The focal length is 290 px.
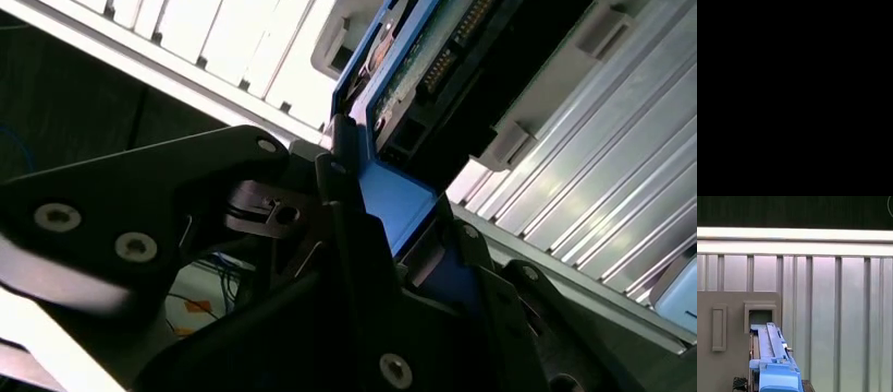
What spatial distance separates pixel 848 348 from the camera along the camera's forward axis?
411 mm

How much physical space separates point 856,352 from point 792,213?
890 millimetres

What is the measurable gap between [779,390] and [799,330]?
0.28 m

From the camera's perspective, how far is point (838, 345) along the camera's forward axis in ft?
1.34

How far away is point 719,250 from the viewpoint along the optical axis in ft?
1.22

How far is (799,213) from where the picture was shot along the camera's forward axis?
119.9cm

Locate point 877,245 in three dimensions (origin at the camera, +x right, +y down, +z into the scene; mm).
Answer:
(111, -68, 406)

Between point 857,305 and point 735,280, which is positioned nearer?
point 735,280

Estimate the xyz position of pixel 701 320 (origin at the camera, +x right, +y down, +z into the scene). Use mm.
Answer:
(-121, 35, 364)

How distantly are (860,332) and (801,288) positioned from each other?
100 mm

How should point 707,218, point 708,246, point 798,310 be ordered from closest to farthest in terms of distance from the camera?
point 708,246 < point 798,310 < point 707,218

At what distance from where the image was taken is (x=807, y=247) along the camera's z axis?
1.288ft

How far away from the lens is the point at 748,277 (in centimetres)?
38.2

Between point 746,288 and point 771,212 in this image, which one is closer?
point 746,288

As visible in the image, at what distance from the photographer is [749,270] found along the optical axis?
383 millimetres

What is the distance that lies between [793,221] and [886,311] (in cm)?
85.9

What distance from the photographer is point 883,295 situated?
1.358ft

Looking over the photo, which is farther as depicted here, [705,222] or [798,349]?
[705,222]

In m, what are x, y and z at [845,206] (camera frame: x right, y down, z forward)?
(0.212, -0.371, 1.226)

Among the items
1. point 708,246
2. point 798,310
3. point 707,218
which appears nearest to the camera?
point 708,246

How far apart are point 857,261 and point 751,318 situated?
0.16 metres

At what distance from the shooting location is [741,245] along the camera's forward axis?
0.38 meters

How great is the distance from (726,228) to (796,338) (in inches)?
6.91
